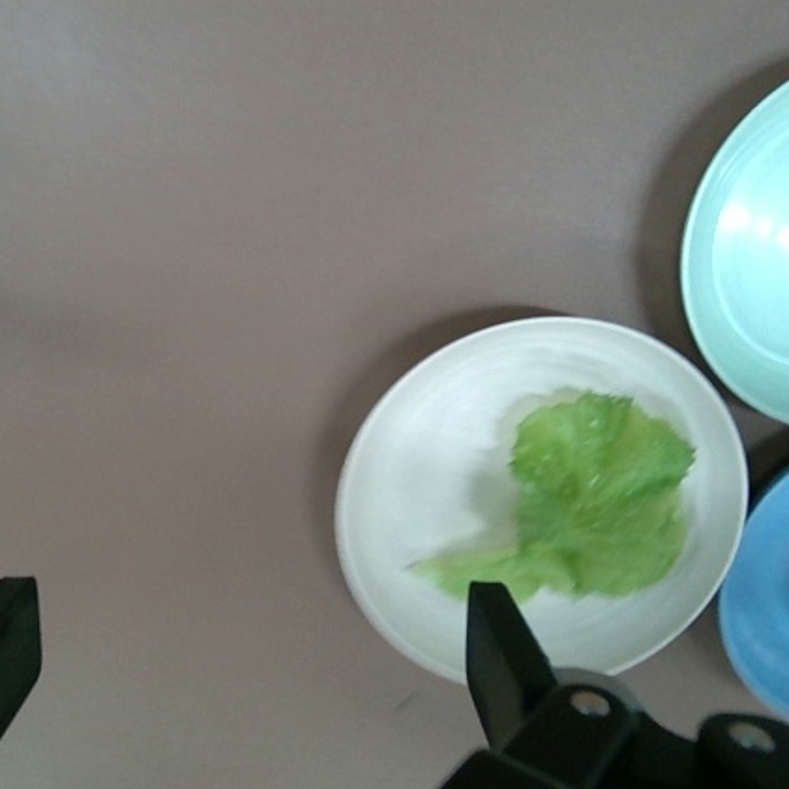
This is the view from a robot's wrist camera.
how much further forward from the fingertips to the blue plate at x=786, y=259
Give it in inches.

9.1 inches.

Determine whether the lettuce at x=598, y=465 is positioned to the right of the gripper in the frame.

yes

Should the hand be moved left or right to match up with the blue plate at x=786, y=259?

The answer is right.

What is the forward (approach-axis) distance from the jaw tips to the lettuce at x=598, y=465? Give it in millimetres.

I'd say 241 millimetres.

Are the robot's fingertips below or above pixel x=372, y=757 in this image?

In the image, the robot's fingertips are above pixel x=372, y=757.

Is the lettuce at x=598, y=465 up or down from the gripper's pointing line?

In gripper coordinates, pointing straight at the lettuce at x=598, y=465 requires the gripper to move down.

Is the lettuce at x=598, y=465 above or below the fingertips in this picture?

The lettuce at x=598, y=465 appears above the fingertips in the picture.

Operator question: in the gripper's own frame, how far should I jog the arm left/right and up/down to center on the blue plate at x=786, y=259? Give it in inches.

Shift 10.7 inches to the right and 3.5 inches up.

